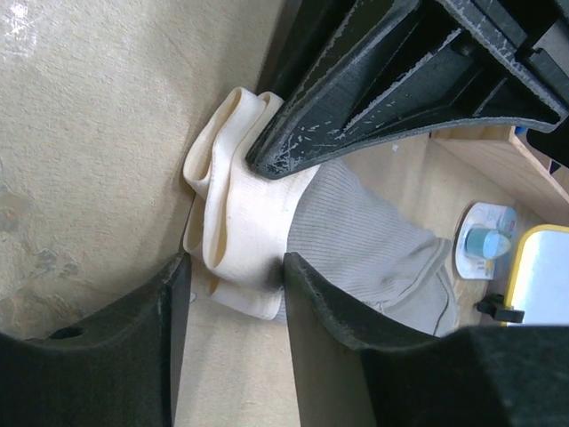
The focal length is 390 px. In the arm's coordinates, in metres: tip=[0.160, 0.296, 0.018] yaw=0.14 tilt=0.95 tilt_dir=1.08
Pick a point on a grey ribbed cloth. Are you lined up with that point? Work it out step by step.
Grey ribbed cloth: pixel (376, 255)
Spot straight below the gripper: (236, 259)
Error right in the image ≈ 0.114 m
Error up in the image ≈ -0.020 m
Image right, in the arm's axes = (cos(yaw), sin(yaw)) = (cos(0.14), sin(0.14)) = (0.990, 0.140)
Image up, in the arm's axes = (-sin(yaw), cos(yaw)) = (-0.140, 0.990)
Move = error right · image right + error up · image up = 0.114 · (0.990, 0.140) + (-0.020) · (-0.140, 0.990) = (0.116, -0.004) m
Goal = tip + move = (0.160, 0.296) + (0.116, -0.004) = (0.276, 0.292) m
Length of the move = √(0.116² + (-0.004)²) = 0.116 m
Lined up (within 0.02 m)? 0.116 ≥ 0.02, so no
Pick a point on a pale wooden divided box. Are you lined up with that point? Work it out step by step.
Pale wooden divided box: pixel (562, 196)
Spot straight below the gripper: (236, 259)
Error right in the image ≈ 0.357 m
Error up in the image ≈ 0.001 m
Image right, in the arm's axes = (cos(yaw), sin(yaw)) = (cos(0.14), sin(0.14)) = (0.990, 0.140)
Image up, in the arm's axes = (-sin(yaw), cos(yaw)) = (-0.140, 0.990)
Move = error right · image right + error up · image up = 0.357 · (0.990, 0.140) + 0.001 · (-0.140, 0.990) = (0.353, 0.051) m
Goal = tip + move = (0.160, 0.296) + (0.353, 0.051) = (0.513, 0.347) m
Length of the move = √(0.353² + 0.051²) = 0.357 m
Lined up (within 0.02 m)? 0.357 ≥ 0.02, so no
